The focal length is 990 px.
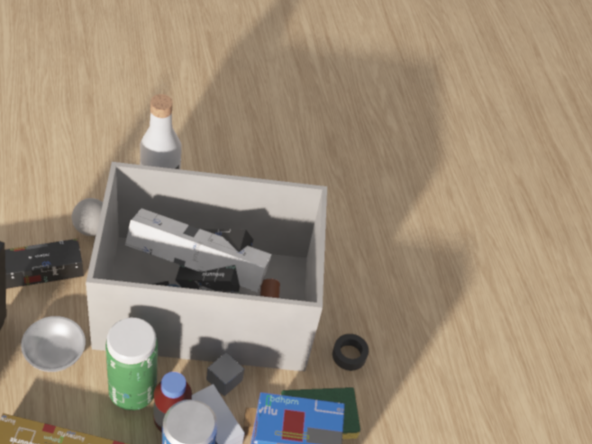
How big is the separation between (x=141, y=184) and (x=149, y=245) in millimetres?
96

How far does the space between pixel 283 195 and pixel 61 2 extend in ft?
2.207

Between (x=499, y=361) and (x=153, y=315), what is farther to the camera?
(x=499, y=361)

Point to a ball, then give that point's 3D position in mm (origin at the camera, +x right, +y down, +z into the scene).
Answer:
[86,216], at (-306, -8, 1452)

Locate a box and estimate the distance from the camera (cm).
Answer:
(18, 267), 140.1 cm

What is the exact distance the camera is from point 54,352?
4.481ft

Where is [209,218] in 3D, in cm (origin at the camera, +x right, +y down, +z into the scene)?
(-12.6, -0.5, 144.7)

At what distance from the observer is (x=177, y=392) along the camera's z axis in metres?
1.244

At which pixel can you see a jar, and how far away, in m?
(132, 363), 1.229 m

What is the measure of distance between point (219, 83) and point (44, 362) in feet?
1.977

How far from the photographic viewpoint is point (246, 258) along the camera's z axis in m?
1.338

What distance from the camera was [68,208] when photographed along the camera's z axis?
152.0 cm

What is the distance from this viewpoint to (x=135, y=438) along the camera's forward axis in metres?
1.310

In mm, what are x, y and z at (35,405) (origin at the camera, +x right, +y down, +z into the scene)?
(-347, 245, 1320)

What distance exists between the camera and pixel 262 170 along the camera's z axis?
1611 millimetres

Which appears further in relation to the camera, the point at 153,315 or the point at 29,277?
the point at 29,277

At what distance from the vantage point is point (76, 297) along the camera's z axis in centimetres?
142.7

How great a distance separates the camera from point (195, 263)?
4.419 ft

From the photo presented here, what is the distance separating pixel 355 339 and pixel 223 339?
199 millimetres
